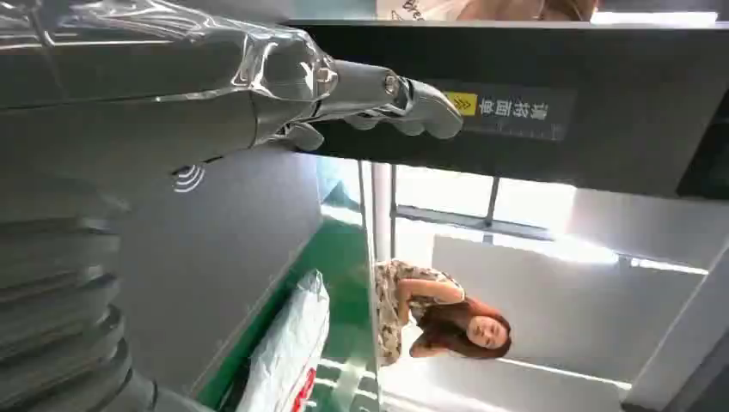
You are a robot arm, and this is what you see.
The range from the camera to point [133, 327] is 273 millimetres.
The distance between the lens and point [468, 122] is 360 millimetres.
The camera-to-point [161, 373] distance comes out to 307 millimetres.
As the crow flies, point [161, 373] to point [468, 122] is 357 millimetres.
